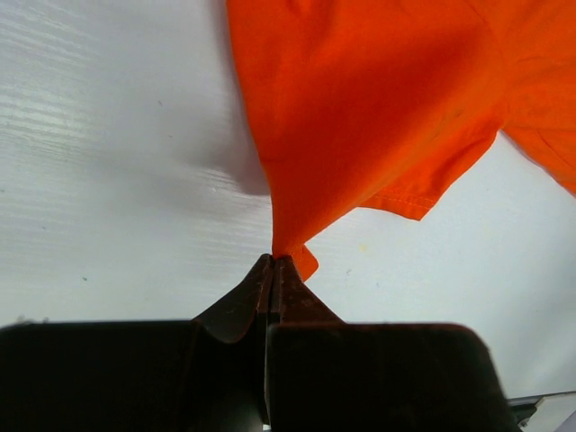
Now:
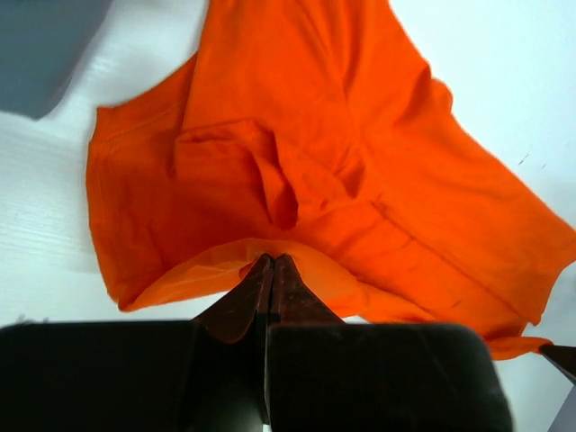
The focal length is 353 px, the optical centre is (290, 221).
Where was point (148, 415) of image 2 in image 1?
on the gripper
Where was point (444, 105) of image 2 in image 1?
out of view
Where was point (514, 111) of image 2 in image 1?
out of view
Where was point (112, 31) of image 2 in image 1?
out of view
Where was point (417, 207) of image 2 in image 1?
out of view
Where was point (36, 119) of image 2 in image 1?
out of view
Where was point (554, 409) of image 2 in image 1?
out of view
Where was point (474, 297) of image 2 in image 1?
out of view
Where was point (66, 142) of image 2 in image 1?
out of view
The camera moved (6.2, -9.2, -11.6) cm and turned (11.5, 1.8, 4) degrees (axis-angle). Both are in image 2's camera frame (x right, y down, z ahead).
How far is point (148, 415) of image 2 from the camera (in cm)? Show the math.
Same point in image 1: it moves with the camera, so can't triangulate
Depth by eye ≈ 2.9 cm
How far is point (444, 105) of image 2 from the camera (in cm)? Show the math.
Same point in image 1: out of view, so can't triangulate
Depth by eye ≈ 32.7 cm
